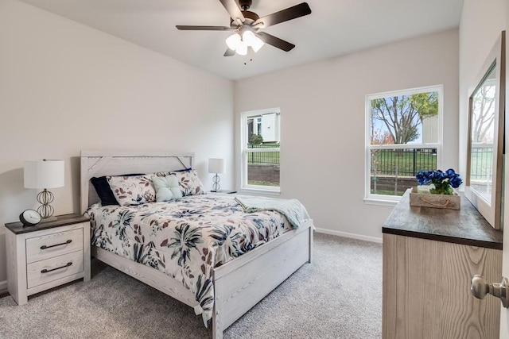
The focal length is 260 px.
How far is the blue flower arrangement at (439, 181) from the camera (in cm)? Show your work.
Edges: (417, 183), (462, 180)
Physical span ≈ 29.2 cm
Span in the image = √((462 − 417)² + (183 − 180)²) = 45 px
Depth = focal length × physical span ÷ span in the image = 260 × 29.2 ÷ 45 = 168.7 cm
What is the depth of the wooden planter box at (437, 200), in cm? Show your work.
Edges: (409, 195), (460, 199)
Physical span ≈ 31.8 cm
Span in the image = √((460 − 409)² + (199 − 195)²) = 51 px
Depth = focal length × physical span ÷ span in the image = 260 × 31.8 ÷ 51 = 162.1 cm
